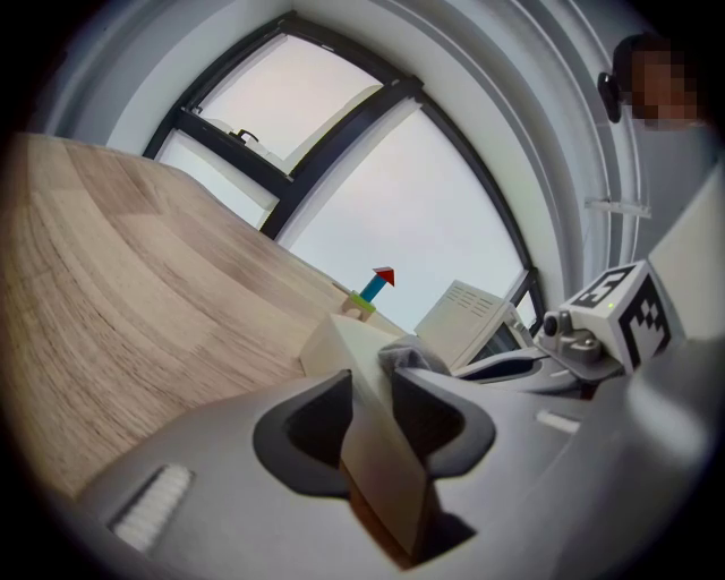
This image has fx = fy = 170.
Prompt: Estimate depth: the board at x=338, y=343. Use meters. (Use 'skip' if it's out of view.)
Response: 0.13 metres

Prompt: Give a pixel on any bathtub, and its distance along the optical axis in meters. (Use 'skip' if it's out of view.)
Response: skip

Prompt: In this picture, how far from the camera is the spot at x=502, y=207, in meters?
Response: 0.89 metres

